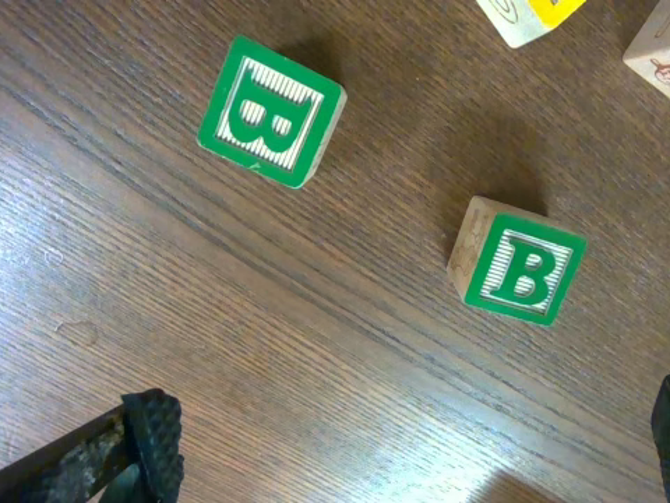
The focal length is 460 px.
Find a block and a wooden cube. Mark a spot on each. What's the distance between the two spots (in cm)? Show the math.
Block: pixel (277, 104), depth ≈ 12.0 cm
Wooden cube: pixel (524, 20), depth ≈ 12.7 cm
Difference across the image ≈ 7.2 cm
Depth difference = 12.7 - 12.0 = 0.7 cm
Straight-line distance = √(difference across the image² + depth difference²) = √(7.2² + 0.7²) = 7.2 cm
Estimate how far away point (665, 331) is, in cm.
17.9
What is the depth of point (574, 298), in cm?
17.3
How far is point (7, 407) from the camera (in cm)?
16.9
